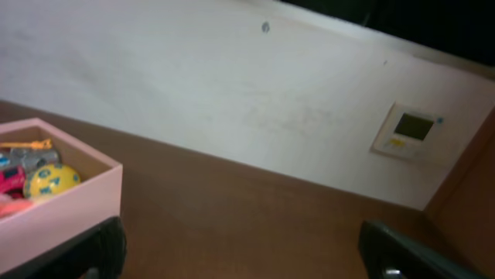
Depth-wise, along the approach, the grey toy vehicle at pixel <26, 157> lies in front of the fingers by 24.3 centimeters.
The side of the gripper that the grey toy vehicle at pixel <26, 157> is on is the left.
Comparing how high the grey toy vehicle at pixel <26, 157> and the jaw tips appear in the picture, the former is higher.
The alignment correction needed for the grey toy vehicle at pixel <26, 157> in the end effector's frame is 32.0 centimeters left and 10.4 centimeters down.
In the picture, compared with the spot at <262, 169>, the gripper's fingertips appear lower.
